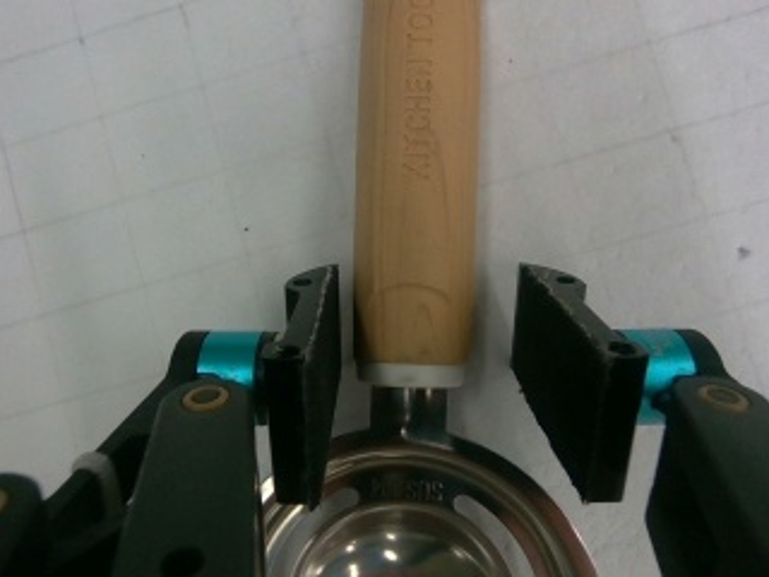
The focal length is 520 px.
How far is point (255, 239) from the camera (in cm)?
11.3
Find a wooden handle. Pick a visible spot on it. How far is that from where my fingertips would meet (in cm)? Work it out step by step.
Where the fingertips would meet: pixel (415, 318), depth ≈ 11.2 cm
Wooden handle: pixel (421, 32), depth ≈ 9.5 cm
Ahead = object depth - fingertip depth = 9.5 - 11.2 = -1.7 cm
Right of the fingertips ≈ 0.0 cm
Down from the fingertips ≈ -5.3 cm
Distance = sqrt(ahead^2 + right^2 + down^2) = sqrt((-1.7)^2 + 0.0^2 + (-5.3)^2) = 5.6 cm
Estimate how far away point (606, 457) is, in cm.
6.9
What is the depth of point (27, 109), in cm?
11.7
